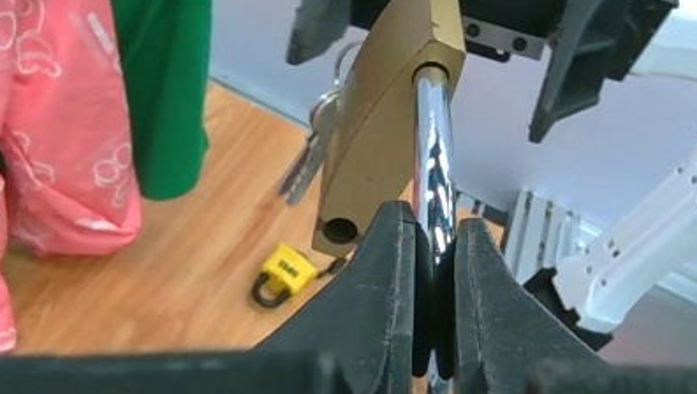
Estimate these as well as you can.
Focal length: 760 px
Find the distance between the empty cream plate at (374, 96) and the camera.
empty cream plate not visible
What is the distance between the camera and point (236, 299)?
about 75.0 centimeters
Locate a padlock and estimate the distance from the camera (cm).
(393, 109), 17.4 centimeters
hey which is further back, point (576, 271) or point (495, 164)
point (495, 164)
